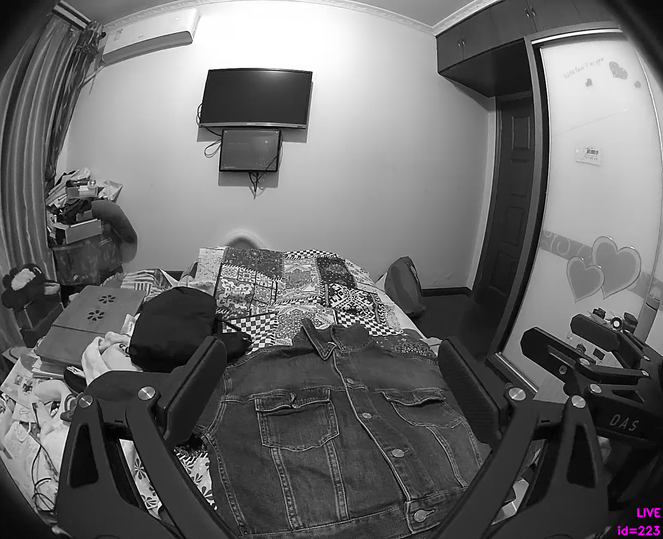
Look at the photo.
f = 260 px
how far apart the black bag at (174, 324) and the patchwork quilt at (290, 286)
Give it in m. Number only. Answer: 0.492
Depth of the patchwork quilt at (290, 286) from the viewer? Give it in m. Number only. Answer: 0.923
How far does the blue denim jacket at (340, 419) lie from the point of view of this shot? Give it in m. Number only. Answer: 0.331
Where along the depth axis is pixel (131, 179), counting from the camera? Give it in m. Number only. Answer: 1.300
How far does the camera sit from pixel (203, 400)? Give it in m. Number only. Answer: 0.084
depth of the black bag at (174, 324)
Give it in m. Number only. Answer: 0.475
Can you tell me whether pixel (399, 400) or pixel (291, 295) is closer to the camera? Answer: pixel (399, 400)
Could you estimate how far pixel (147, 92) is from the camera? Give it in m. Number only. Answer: 1.104
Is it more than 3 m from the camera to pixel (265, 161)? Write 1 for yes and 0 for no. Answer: 0
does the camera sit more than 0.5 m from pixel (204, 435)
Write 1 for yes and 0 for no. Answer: 0
